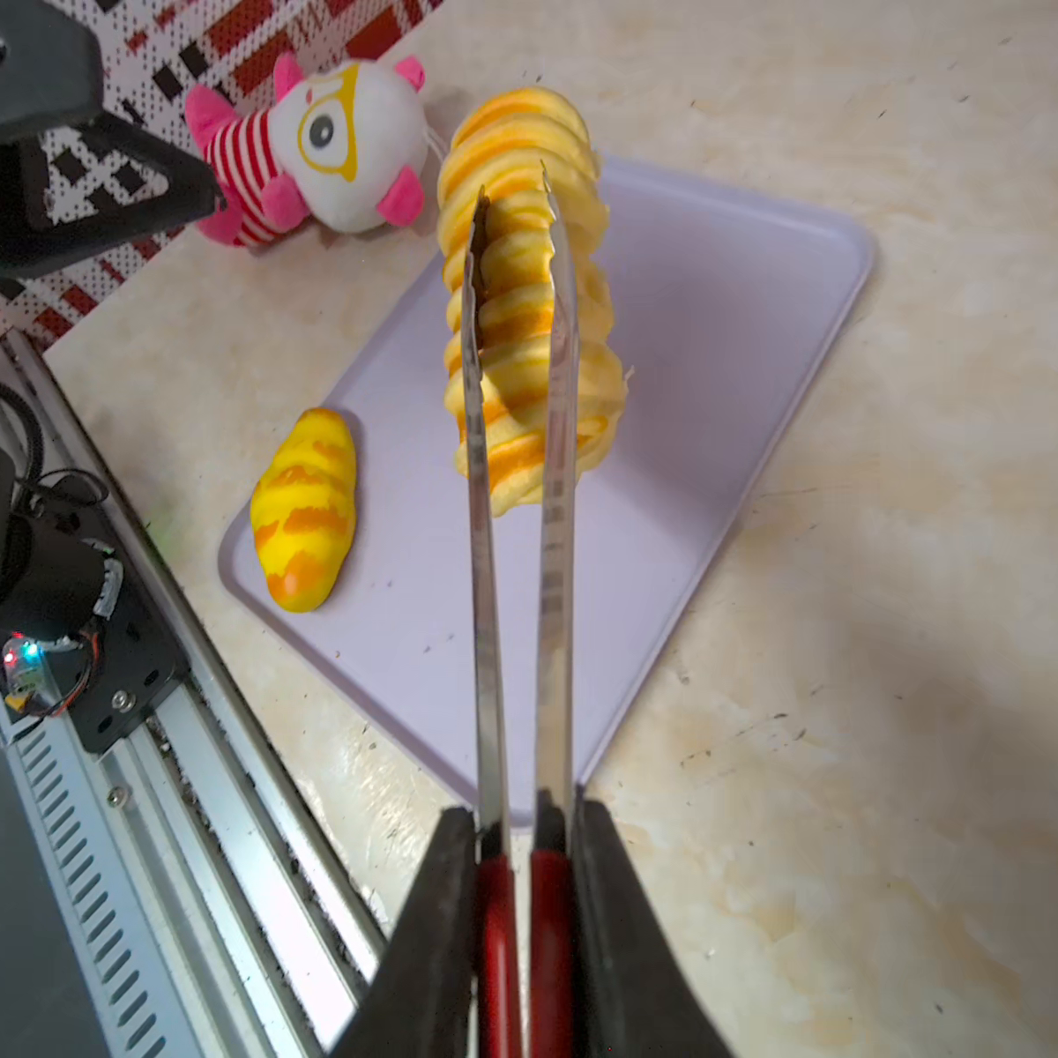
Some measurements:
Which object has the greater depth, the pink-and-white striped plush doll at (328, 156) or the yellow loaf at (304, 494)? It's the pink-and-white striped plush doll.
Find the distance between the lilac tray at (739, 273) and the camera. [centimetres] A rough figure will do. 37 centimetres or so.
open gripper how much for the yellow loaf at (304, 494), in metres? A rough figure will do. That'd be about 0.06 metres.
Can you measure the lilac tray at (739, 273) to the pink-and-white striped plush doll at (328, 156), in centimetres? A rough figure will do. I'd say 29 centimetres.
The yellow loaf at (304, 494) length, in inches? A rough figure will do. It's 5 inches long.
